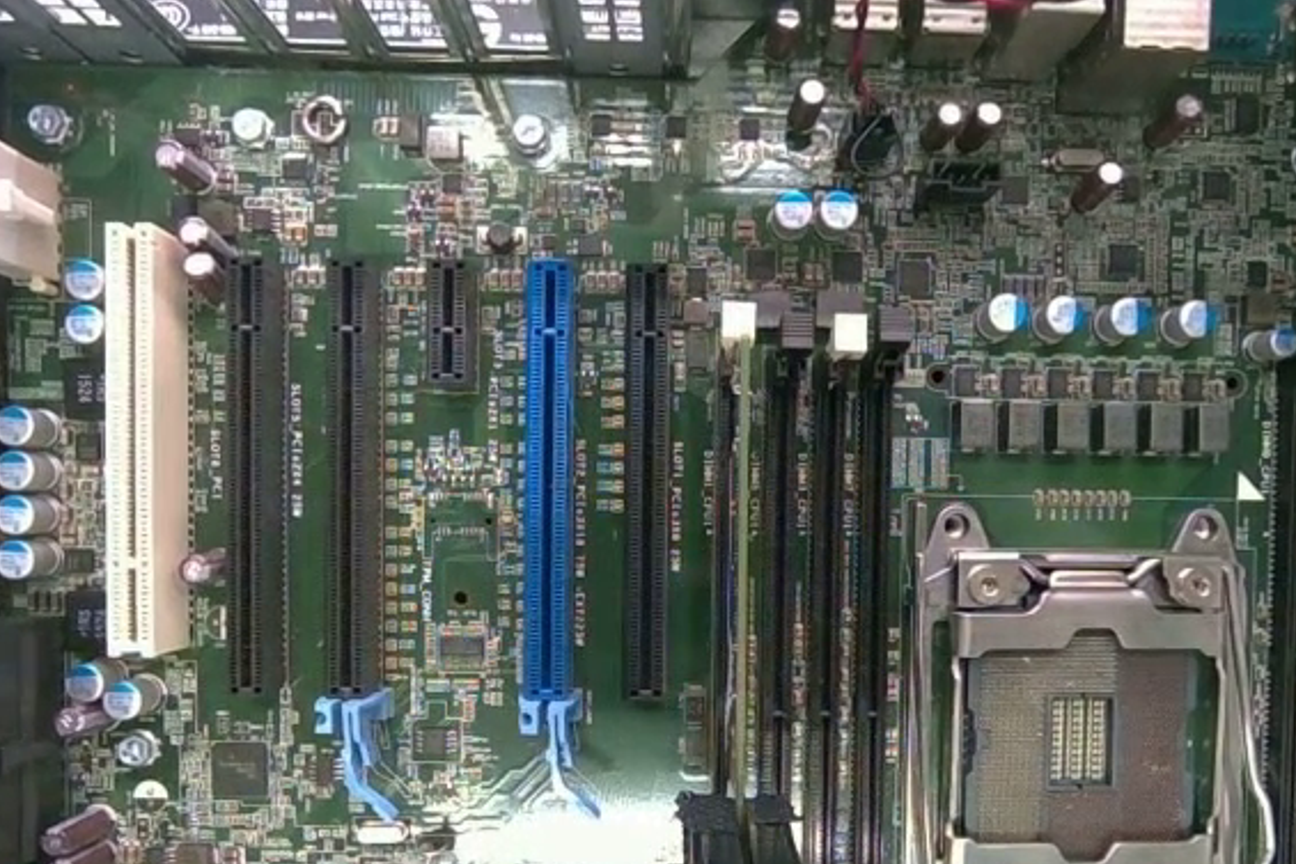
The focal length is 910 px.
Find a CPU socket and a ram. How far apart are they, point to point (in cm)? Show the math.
CPU socket: pixel (1088, 716), depth: about 19.7 cm
Ram: pixel (744, 555), depth: about 18.9 cm
Difference across the image: about 8.3 cm
Depth difference = 19.7 - 18.9 = 0.8 cm
Straight-line distance = sqrt(difference across the image^2 + depth difference^2) = sqrt(8.3^2 + 0.8^2) = 8.3 cm
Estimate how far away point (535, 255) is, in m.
0.192
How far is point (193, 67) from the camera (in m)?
0.189
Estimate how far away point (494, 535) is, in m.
0.194
